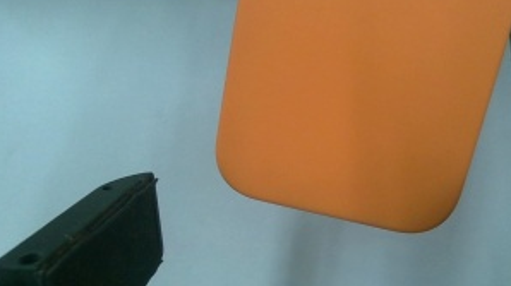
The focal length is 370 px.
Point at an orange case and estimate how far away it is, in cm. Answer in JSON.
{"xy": [371, 36], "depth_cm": 9.3}
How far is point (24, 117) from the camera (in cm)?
22.4
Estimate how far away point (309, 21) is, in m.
0.10
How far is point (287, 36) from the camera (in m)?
0.10
